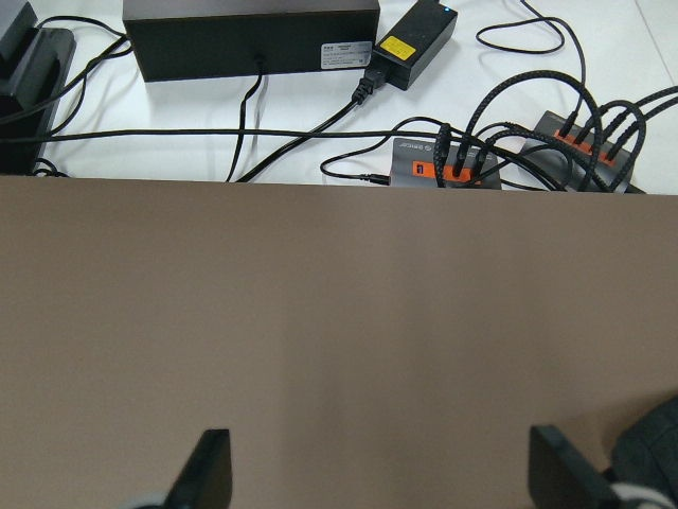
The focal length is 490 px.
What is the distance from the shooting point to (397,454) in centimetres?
26.5

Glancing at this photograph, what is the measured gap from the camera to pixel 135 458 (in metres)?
0.26

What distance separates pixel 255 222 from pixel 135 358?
4.48 inches

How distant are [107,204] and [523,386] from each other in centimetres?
29.1

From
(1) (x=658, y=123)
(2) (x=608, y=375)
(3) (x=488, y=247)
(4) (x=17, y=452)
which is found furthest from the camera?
(1) (x=658, y=123)

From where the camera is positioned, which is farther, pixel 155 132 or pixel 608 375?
pixel 155 132

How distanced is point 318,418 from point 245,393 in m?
0.04

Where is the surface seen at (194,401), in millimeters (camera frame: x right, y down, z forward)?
(-81, 80, 274)

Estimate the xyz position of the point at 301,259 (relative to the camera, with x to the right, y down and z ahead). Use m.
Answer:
(-0.025, 0.002, 0.323)

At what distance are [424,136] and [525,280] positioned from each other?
0.15 metres

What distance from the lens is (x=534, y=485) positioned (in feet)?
0.45

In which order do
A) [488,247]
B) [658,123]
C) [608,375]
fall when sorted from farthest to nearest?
[658,123] → [488,247] → [608,375]

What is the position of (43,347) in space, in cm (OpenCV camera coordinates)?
(-17.1, 5.2, 28.5)

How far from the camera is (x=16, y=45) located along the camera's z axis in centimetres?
42.8

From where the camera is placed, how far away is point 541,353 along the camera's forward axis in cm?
30.2

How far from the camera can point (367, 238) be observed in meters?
0.33

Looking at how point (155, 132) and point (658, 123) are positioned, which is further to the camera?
point (658, 123)

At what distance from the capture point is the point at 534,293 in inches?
12.73

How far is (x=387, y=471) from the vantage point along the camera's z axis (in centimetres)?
26.0

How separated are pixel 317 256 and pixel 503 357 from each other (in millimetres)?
132

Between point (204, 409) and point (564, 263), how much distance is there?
0.816ft

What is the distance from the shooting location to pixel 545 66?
51.5 centimetres
